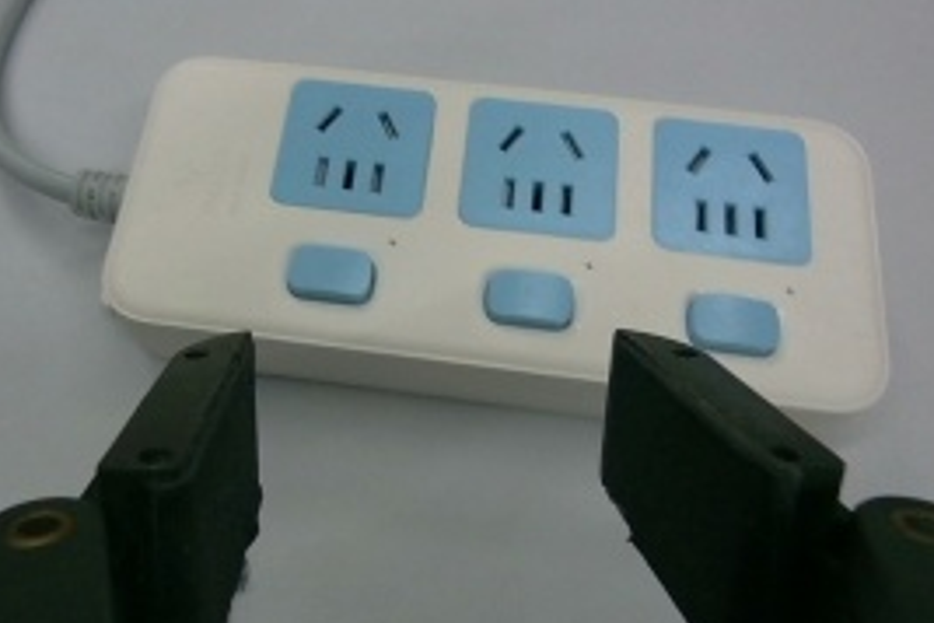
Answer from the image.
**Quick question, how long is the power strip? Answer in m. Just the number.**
0.165

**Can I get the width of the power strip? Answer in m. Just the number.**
0.073

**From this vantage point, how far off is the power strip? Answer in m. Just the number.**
0.166

